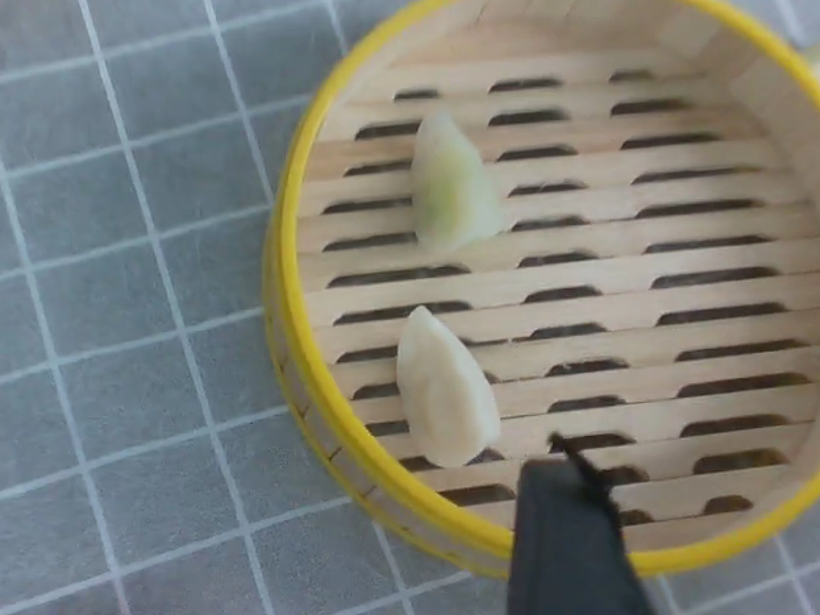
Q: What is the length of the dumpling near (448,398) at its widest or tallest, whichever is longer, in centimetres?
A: That's around 5.5 centimetres.
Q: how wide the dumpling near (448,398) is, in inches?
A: The dumpling near (448,398): about 1.2 inches.
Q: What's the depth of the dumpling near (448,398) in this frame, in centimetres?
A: It's about 41.5 centimetres away.
